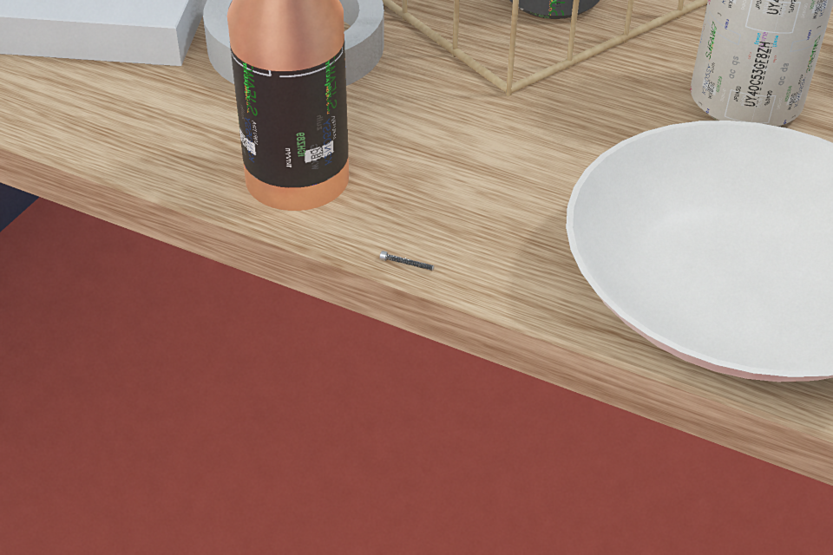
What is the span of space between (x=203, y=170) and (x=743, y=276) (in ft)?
0.911

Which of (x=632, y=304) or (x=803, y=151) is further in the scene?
(x=803, y=151)

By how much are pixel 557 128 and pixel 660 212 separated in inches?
3.64

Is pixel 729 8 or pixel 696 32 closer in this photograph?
pixel 729 8

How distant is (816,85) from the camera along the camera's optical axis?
0.692 m

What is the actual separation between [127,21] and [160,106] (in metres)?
0.056

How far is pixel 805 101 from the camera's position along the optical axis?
68.1 cm

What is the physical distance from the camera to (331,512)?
1295mm

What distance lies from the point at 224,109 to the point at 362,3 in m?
0.106

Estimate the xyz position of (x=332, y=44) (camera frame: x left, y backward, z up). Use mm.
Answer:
(38, -554, 107)

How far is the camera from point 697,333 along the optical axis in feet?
1.785

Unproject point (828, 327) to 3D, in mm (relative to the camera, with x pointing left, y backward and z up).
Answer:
(-187, -548, -23)

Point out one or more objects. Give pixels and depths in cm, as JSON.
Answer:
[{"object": "bolt", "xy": [406, 261], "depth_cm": 57.8}]

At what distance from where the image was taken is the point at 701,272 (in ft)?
1.880

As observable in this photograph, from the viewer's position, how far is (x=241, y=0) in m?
0.543

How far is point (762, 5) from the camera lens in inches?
23.74

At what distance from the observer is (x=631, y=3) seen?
2.307 ft
